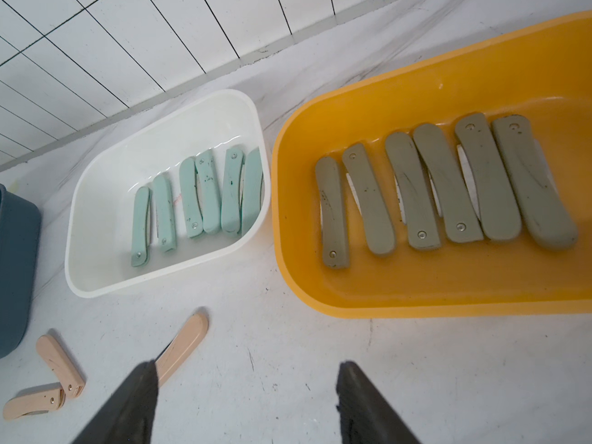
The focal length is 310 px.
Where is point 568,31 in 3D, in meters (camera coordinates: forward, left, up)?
(0.220, -0.170, 0.114)

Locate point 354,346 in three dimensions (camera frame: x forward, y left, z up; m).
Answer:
(0.257, -0.043, -0.090)

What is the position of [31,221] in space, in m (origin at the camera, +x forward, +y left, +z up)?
(0.416, 0.410, 0.000)

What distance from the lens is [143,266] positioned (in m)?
0.337

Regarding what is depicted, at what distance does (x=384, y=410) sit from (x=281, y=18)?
41.4 cm

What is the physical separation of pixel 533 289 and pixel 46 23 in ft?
1.821

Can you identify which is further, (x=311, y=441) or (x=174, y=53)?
(x=174, y=53)

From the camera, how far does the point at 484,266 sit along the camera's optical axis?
9.69 inches

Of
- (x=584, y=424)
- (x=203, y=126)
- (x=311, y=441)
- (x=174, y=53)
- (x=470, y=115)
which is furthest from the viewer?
(x=174, y=53)

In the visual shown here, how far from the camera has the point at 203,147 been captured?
0.351 m

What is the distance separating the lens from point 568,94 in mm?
256

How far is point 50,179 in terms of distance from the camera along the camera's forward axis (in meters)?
0.466

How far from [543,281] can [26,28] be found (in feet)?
1.912

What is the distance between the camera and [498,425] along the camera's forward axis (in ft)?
0.729

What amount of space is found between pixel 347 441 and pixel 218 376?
0.218 meters

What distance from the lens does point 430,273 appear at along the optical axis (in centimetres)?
25.4

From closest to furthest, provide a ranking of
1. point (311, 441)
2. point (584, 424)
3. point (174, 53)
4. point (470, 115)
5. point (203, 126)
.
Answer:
point (584, 424), point (311, 441), point (470, 115), point (203, 126), point (174, 53)

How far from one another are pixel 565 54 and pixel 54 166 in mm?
648

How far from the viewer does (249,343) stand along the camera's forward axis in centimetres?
28.1

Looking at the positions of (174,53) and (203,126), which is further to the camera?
(174,53)

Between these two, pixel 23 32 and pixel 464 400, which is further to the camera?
pixel 23 32

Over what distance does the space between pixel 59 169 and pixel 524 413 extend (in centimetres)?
62.6

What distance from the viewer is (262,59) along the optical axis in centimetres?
38.7
